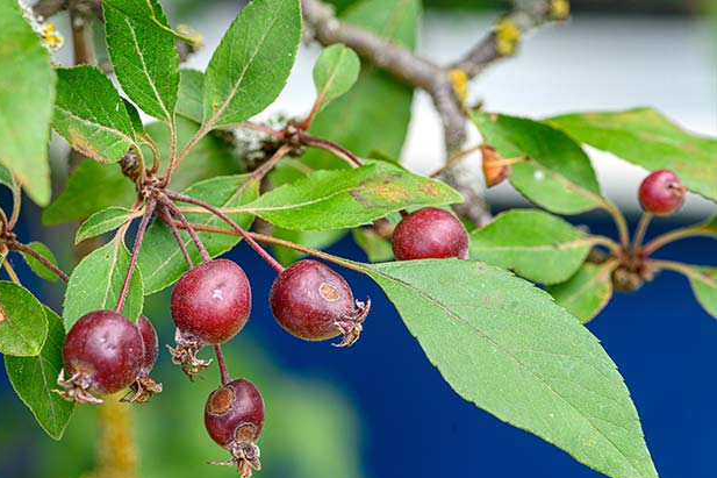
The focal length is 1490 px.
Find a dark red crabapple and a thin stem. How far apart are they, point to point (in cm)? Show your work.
Dark red crabapple: pixel (208, 309), depth ≈ 26.2 cm
Thin stem: pixel (231, 225), depth ≈ 28.1 cm
Difference in the image plane ≈ 1.6 cm
Depth difference = 28.1 − 26.2 = 1.9 cm
Straight-line distance = √(difference in the image plane² + depth difference²) = √(1.6² + 1.9²) = 2.5 cm
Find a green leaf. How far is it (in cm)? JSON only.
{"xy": [522, 362], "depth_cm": 27.4}
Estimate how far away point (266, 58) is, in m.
0.297
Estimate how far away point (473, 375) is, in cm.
27.2
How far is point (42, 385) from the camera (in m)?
0.293
